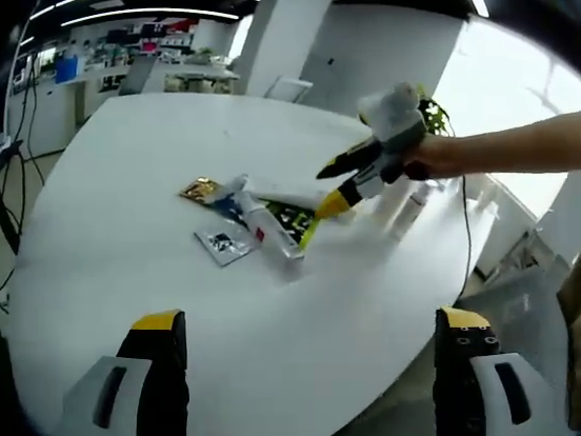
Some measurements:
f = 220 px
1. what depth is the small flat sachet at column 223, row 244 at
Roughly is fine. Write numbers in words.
Two hundred fifty-seven millimetres.
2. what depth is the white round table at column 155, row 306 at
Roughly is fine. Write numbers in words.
One hundred seventy-two millimetres.
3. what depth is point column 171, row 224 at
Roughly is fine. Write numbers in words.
Two hundred fifty-six millimetres.
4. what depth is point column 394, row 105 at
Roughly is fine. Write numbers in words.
Two hundred five millimetres.
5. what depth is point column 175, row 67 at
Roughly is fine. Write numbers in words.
One thousand eight hundred seventeen millimetres.
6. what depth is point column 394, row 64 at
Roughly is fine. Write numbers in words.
Two thousand fifty-five millimetres.
